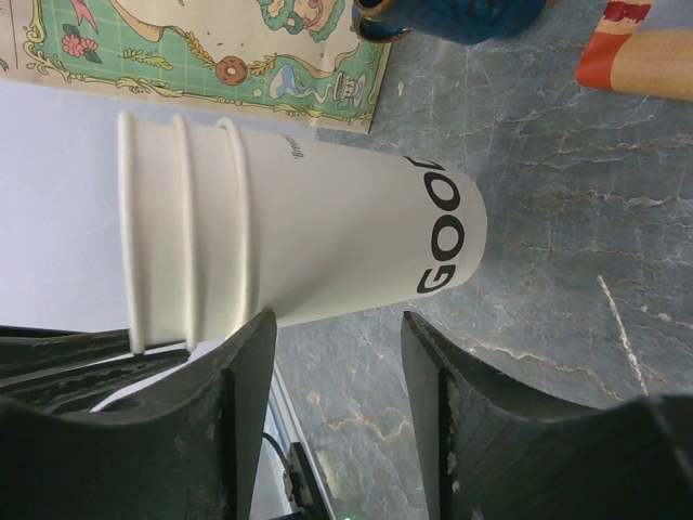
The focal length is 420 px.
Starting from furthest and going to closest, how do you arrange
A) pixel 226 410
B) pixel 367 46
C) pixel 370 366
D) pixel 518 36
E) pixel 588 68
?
1. pixel 370 366
2. pixel 367 46
3. pixel 518 36
4. pixel 588 68
5. pixel 226 410

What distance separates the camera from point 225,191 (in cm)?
12.7

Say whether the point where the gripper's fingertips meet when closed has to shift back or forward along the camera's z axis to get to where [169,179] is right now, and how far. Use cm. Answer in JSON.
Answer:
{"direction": "back", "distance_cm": 2.7}

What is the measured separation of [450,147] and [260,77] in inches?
5.57

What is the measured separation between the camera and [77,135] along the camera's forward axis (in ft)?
1.446

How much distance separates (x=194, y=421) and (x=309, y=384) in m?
0.421

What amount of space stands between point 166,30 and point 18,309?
0.427 m

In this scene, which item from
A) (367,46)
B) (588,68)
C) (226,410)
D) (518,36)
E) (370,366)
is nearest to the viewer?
(226,410)

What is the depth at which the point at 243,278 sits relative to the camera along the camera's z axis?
13.2 centimetres

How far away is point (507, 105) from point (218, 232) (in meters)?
0.172

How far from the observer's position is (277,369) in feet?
1.883

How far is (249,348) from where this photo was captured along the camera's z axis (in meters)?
0.108

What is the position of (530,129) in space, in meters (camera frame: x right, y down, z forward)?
(0.092, -0.065, 0.208)

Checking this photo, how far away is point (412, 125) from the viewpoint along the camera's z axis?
29.9cm

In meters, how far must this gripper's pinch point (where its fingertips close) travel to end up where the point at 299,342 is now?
0.361

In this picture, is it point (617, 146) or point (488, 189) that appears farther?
point (488, 189)

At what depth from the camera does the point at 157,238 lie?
0.388 ft

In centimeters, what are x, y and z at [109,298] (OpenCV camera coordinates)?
(-30.5, 4.9, 54.6)

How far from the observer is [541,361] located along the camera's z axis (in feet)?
0.657

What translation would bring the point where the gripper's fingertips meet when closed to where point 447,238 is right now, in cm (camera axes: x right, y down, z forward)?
(4.6, -3.0, 3.0)

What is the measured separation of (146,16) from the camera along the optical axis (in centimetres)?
25.2

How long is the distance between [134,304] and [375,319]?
241 mm

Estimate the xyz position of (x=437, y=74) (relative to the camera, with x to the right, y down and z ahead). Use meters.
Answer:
(0.061, -0.121, 0.273)

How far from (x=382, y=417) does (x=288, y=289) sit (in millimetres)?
223

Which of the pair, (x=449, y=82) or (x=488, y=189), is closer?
(x=488, y=189)

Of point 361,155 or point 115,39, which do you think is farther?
point 115,39

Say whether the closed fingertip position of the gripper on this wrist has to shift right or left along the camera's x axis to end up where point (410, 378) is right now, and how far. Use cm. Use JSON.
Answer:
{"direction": "right", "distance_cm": 2.2}
